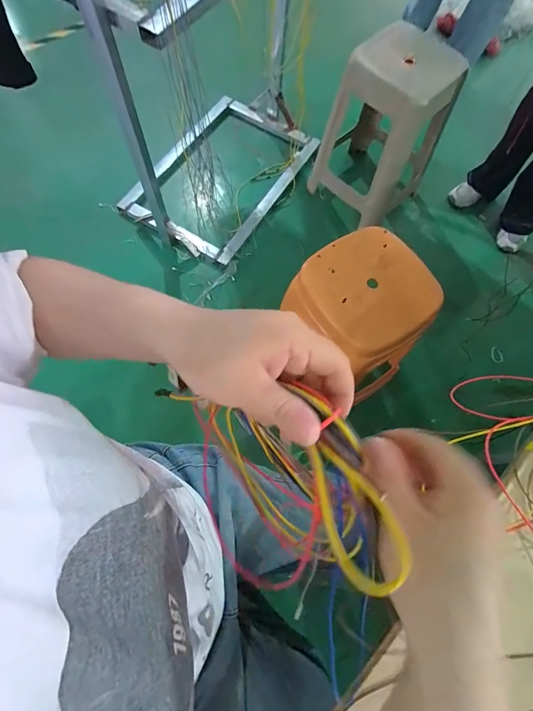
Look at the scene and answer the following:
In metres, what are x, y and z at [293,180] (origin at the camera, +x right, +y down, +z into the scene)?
(0.111, -0.698, 1.382)

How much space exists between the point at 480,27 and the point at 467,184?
75.2 centimetres

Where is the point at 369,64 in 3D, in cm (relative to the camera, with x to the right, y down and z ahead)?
(30.2, -84.4, 101.2)

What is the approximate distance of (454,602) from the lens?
147 millimetres

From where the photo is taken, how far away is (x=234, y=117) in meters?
1.481

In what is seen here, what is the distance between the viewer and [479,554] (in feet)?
0.495

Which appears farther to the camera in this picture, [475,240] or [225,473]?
[475,240]

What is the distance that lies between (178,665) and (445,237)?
1.422 metres

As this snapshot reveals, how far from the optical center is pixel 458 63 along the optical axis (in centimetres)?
103.1

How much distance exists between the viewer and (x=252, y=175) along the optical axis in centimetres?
140.9

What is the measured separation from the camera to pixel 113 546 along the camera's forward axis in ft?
0.629

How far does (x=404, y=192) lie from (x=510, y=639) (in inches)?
51.22

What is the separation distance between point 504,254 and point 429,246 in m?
0.276

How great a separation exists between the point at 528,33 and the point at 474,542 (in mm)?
2847

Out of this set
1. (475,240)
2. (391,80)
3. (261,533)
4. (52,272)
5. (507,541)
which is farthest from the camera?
(475,240)

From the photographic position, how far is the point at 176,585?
0.223 m

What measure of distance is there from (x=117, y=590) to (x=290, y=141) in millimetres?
1600

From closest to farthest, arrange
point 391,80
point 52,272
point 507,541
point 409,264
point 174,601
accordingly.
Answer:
point 174,601 → point 52,272 → point 507,541 → point 409,264 → point 391,80

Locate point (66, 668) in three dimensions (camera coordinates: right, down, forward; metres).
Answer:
(-0.094, 0.149, 0.157)

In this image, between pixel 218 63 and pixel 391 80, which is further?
pixel 218 63

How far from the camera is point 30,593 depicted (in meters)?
0.157

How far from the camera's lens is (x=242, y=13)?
1.037 meters

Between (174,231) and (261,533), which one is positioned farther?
(174,231)
